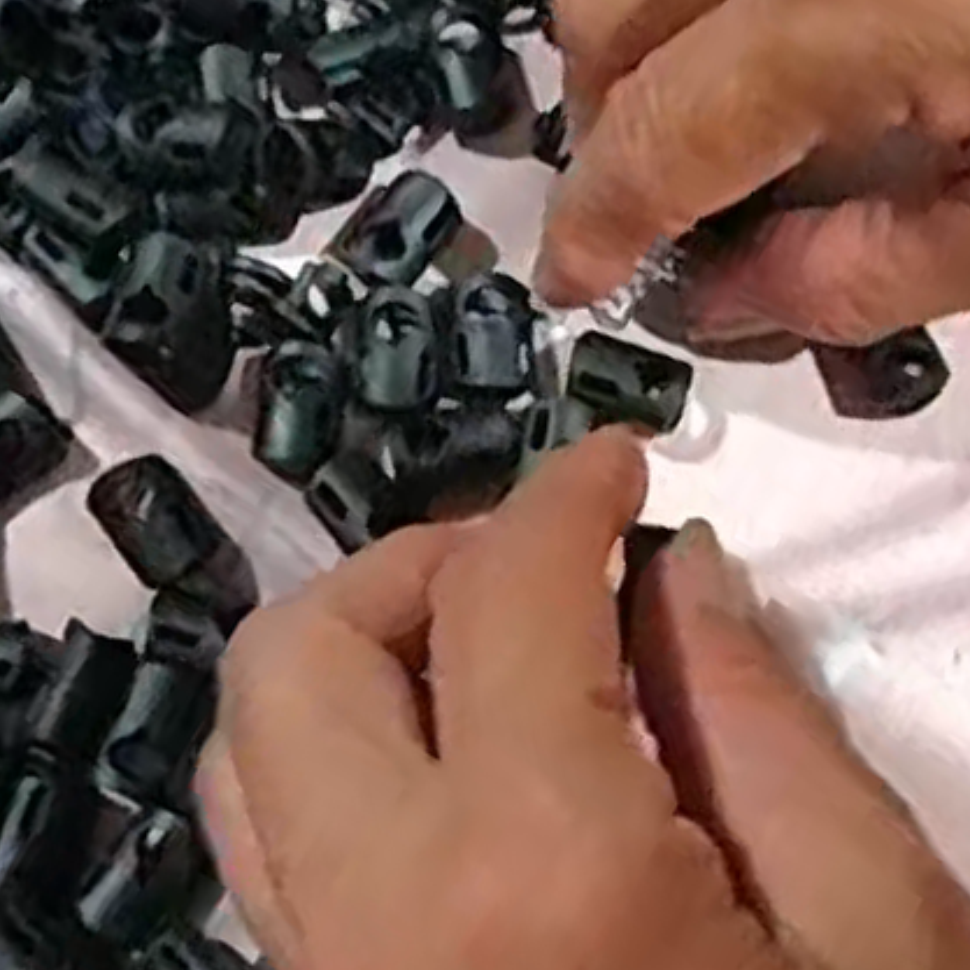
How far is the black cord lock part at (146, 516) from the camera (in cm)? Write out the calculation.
Opposite edges: (113, 466), (194, 576)
Actual size ≈ 2.2 cm
Apparent size = √((194 - 113)² + (576 - 466)²) = 137 px
Focal length ≈ 1540 px
Distance = focal length × actual size / apparent size = 1540 × 2.2 / 137 = 24.7 cm
